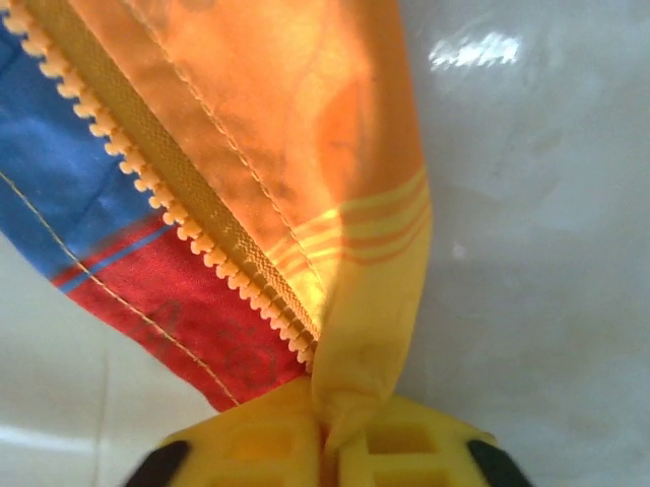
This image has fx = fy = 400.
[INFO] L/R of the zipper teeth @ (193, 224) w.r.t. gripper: left
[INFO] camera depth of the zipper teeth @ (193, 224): 3.0 inches
